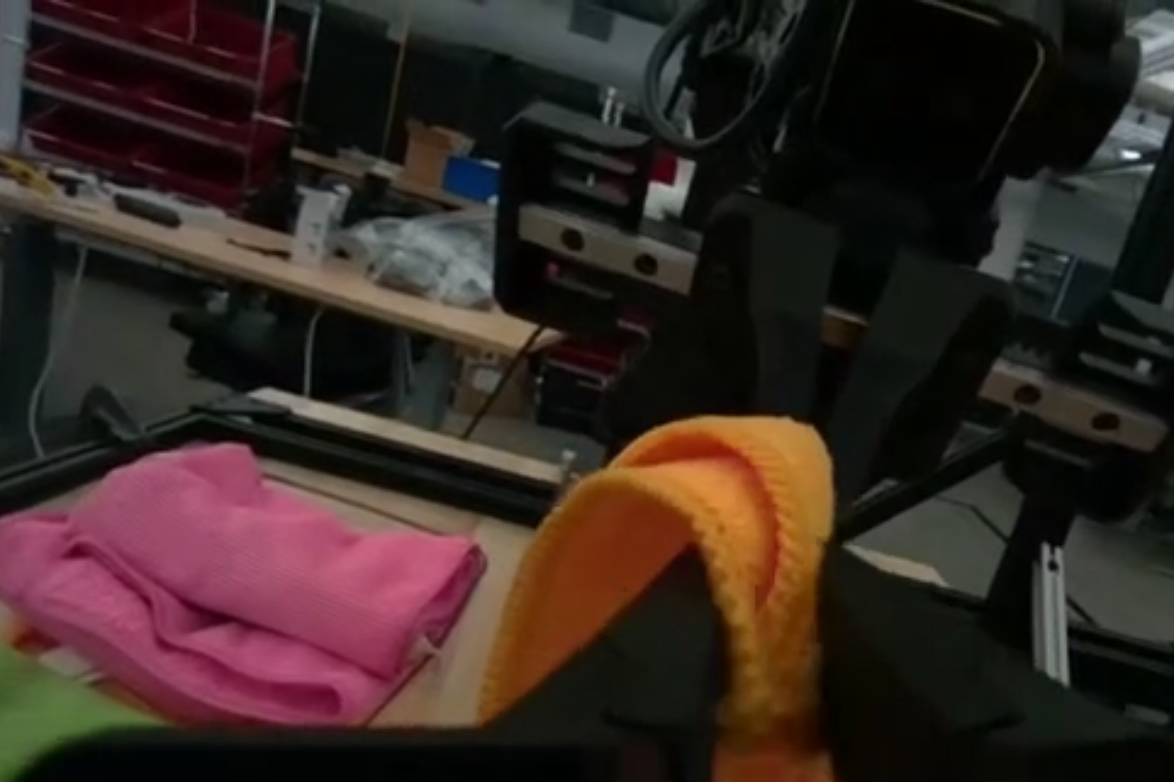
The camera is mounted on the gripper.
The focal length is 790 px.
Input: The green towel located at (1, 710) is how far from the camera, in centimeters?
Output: Close to 24 cm.
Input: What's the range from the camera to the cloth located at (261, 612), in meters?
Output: About 0.29 m from the camera.
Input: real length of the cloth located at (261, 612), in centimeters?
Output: close to 16 cm
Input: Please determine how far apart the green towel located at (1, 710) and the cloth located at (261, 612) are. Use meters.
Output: roughly 0.08 m
